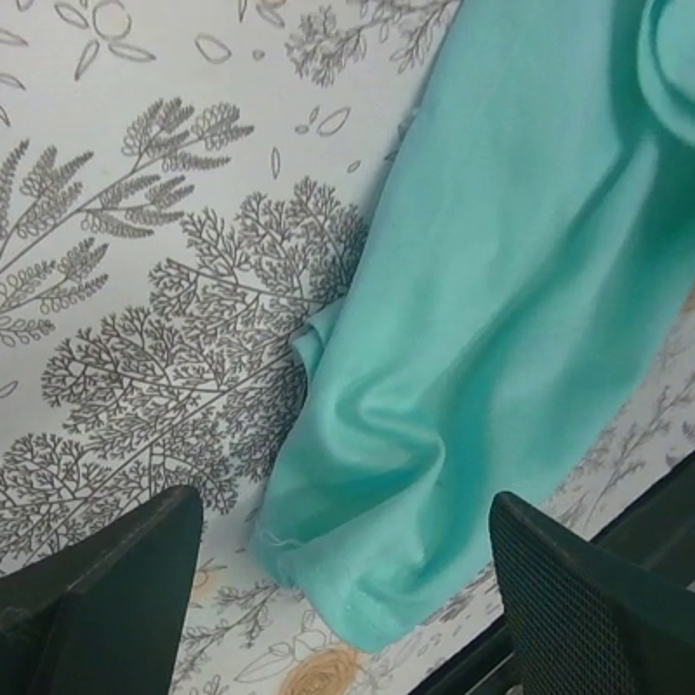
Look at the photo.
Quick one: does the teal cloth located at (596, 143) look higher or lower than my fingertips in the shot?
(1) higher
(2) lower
(1)
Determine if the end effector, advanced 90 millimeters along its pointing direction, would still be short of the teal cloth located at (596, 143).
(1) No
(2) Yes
(2)
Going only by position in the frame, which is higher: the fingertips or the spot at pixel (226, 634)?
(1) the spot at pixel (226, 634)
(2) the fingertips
(2)
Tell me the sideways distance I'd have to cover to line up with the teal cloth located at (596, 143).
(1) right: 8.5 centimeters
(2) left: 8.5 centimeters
(1)
